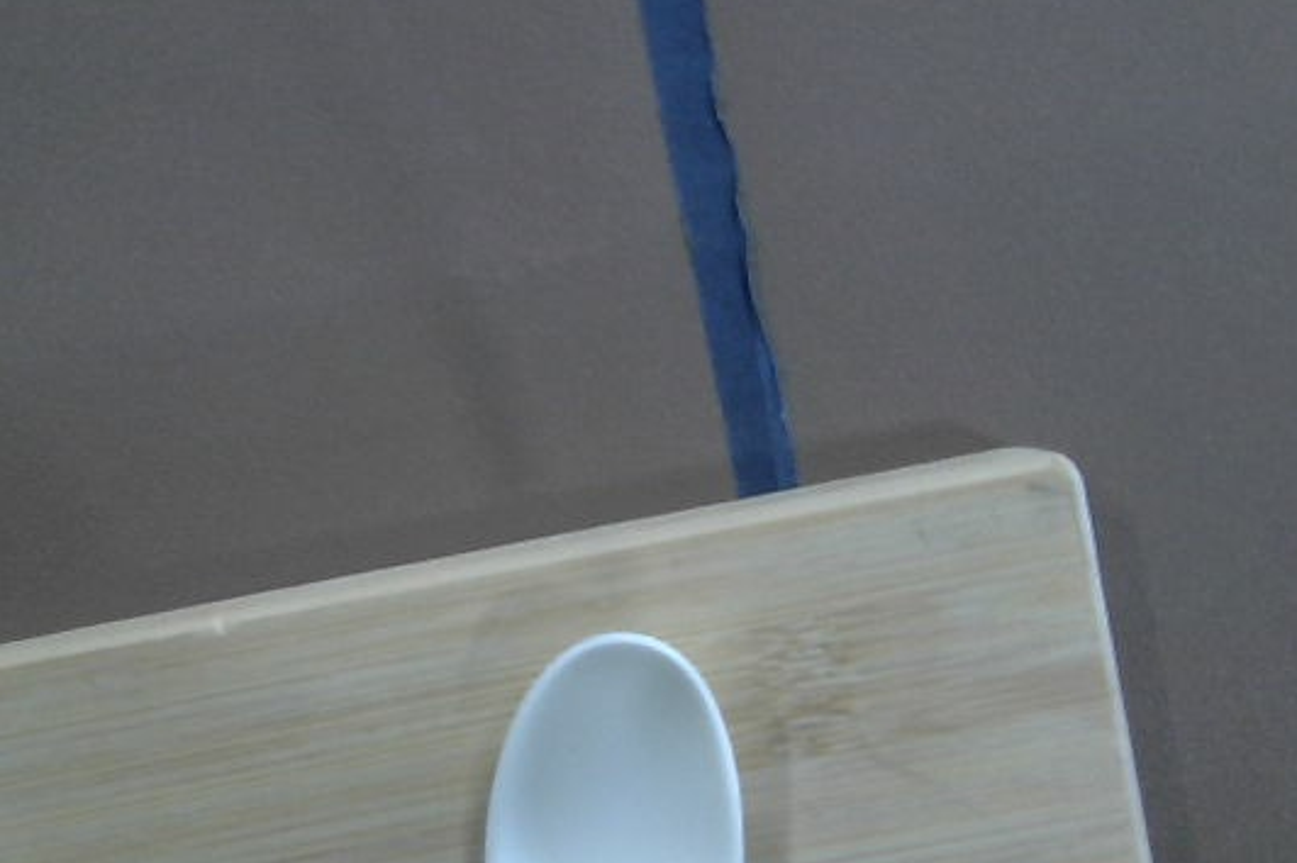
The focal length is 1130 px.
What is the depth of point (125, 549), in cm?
16.9
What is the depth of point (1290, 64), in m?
0.169
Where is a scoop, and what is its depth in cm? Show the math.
Position in the image: (618, 810)
Opposite edges: (486, 837), (742, 837)
Size in pixels = 742 − 486 = 256 px
True size ≈ 3.3 cm
Distance = focal length × true size ÷ size in pixels = 1130 × 3.3 ÷ 256 = 14.6 cm
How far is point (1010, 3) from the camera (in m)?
0.169
